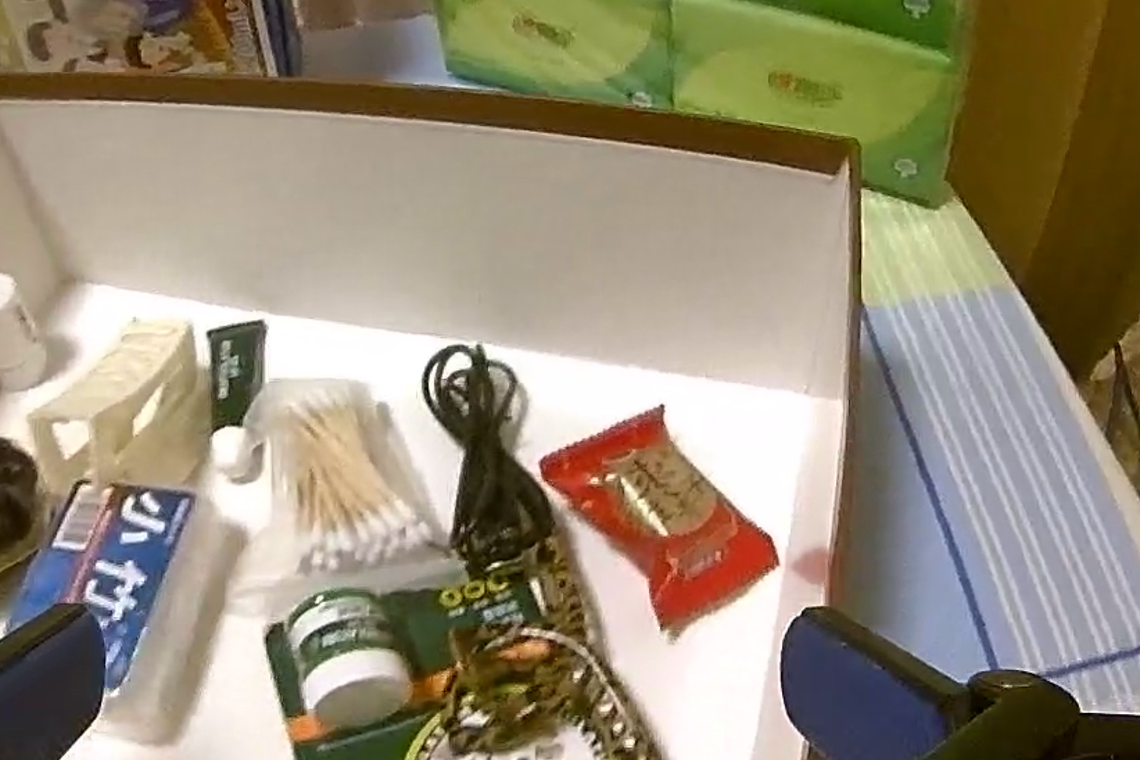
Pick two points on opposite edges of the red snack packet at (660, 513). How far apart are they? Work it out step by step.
Real size ≈ 7.1 cm
Edges: (597, 435), (731, 601)
Size in the image = √((731 - 597)² + (601 - 435)²) = 213 px
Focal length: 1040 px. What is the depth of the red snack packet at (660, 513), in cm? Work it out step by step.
Depth = focal length × real size / size in the image = 1040 × 7.1 / 213 = 34.7 cm
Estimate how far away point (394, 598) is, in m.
0.32
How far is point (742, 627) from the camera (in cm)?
31.8
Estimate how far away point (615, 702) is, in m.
0.30
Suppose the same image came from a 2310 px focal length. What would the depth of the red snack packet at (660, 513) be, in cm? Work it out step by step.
Depth = focal length × real size / size in the image = 2310 × 7.1 / 213 = 77.0 cm
